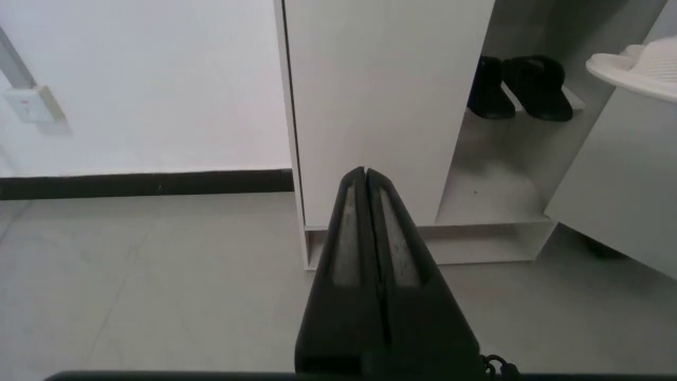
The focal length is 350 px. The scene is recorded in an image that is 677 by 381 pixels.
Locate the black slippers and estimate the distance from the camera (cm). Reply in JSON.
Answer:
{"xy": [520, 87], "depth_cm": 69.5}

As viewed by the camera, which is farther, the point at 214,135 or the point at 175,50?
the point at 214,135

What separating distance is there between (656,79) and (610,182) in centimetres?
43.0

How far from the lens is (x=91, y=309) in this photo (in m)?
0.793

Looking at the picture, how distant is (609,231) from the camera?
689mm

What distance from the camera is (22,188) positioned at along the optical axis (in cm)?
101.0

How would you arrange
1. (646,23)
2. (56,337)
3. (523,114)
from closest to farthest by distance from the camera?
(646,23)
(56,337)
(523,114)

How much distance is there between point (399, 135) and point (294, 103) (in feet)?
0.604

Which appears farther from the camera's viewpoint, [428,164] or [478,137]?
[478,137]

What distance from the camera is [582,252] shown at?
2.968 ft

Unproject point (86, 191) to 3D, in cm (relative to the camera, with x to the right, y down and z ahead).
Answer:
(-74.0, -1.0, 102.1)

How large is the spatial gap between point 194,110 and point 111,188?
0.385 metres

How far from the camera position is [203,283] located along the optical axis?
0.839m

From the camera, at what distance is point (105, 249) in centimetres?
90.9

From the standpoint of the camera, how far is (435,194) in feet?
2.241

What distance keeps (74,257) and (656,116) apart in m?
1.274

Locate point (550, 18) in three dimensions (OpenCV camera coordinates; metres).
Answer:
(0.474, -0.389, 0.762)

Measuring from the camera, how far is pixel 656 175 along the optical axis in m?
0.593
